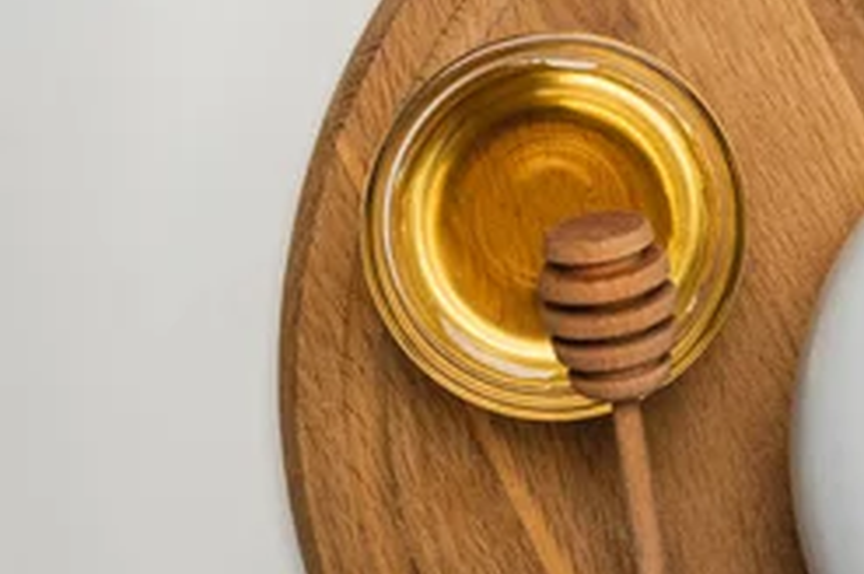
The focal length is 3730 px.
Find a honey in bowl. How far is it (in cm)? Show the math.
Position in the image: (533, 183)
Edge pixels: (383, 316), (697, 99)
Size in pixels = √((697 − 383)² + (316 − 99)²) = 382 px
Actual size ≈ 8.4 cm
Depth = focal length × actual size ÷ size in pixels = 3730 × 8.4 ÷ 382 = 82.0 cm
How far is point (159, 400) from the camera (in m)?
0.85
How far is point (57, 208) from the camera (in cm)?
86.8
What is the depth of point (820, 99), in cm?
82.5
